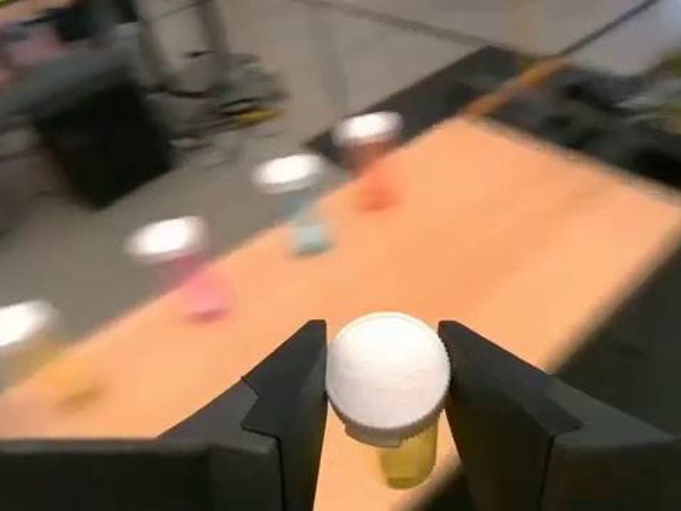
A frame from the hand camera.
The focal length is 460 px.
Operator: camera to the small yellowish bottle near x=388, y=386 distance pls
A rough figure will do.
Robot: Maybe 9 centimetres.
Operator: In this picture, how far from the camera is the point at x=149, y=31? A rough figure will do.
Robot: Approximately 262 centimetres.
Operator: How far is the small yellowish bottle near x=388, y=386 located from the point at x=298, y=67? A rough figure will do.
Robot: Around 308 centimetres.
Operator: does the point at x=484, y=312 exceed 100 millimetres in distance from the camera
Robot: Yes
